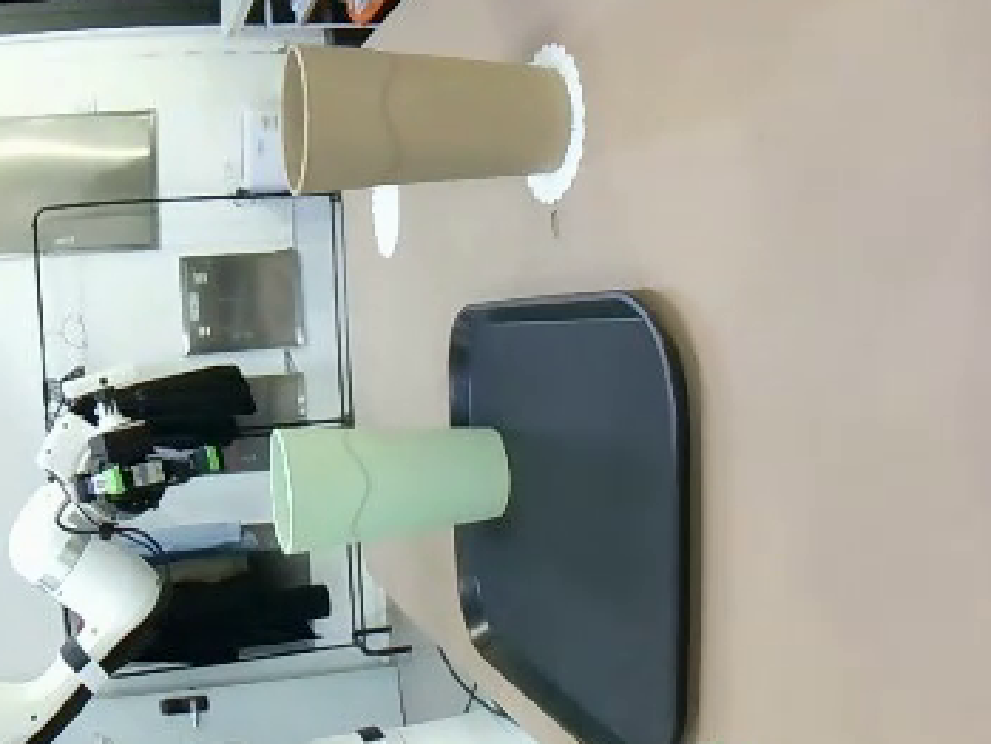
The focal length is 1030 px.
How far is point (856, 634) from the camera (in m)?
0.367
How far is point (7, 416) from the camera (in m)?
4.054
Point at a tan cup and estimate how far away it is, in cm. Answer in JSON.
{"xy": [373, 120], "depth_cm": 53.3}
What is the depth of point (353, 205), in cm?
111.1
